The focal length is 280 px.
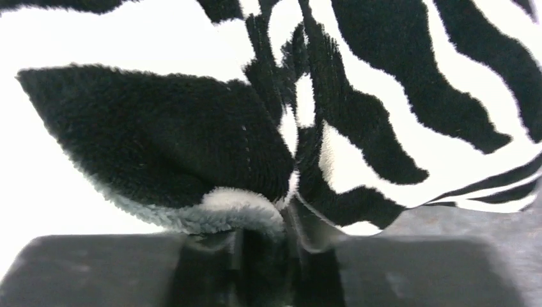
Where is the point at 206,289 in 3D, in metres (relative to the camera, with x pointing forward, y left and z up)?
(0.048, 0.011, -0.023)

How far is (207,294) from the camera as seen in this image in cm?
4.8

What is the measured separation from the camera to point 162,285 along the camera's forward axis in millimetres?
31

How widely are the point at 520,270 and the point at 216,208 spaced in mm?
467

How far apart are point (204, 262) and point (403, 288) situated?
0.03m

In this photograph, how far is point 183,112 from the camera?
0.252 ft

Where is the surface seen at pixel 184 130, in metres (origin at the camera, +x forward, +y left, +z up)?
(0.077, 0.024, 0.007)

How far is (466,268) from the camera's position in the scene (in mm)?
31

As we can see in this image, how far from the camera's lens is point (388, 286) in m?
0.03

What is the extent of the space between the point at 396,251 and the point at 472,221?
16.38 inches

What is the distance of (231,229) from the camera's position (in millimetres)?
80

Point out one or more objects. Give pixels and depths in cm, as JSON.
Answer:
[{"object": "striped pillowcase", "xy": [333, 128], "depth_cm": 12.9}]

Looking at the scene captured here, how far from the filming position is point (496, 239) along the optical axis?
361mm

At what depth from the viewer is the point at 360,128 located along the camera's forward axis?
136mm

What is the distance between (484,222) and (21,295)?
0.46 metres
